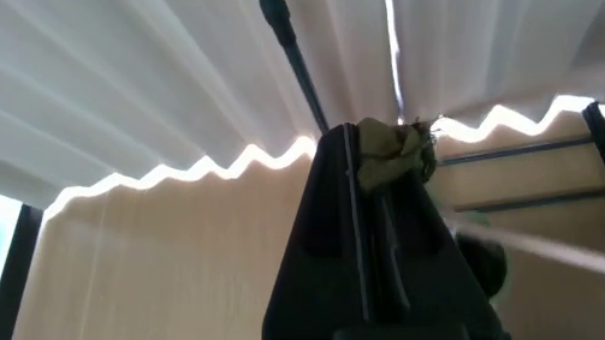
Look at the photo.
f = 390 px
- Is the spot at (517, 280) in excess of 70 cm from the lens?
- Yes.
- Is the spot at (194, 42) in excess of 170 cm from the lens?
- No.
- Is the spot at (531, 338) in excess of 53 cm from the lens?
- Yes.
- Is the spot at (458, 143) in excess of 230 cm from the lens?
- No.
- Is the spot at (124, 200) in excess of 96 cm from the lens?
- Yes.
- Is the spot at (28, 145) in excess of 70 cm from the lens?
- Yes.
